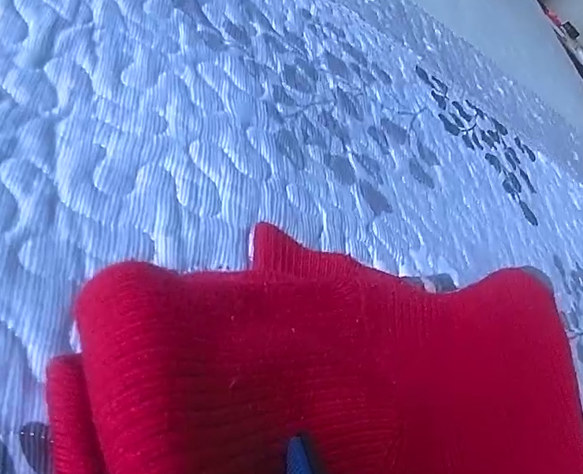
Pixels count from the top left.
i need the depth for pixel <328, 109>
Round it. ~30 centimeters.
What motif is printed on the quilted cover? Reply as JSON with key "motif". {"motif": "leaves on branches"}
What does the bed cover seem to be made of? Quilted fabric
Is the distance from the camera to pixel <269, 57> greater than the distance to the red rib-knit garment at <344, 384>? Write 1 for yes and 0 for no. 1
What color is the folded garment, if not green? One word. Red
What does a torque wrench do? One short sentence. It tightens bolts to a set amount of torque.
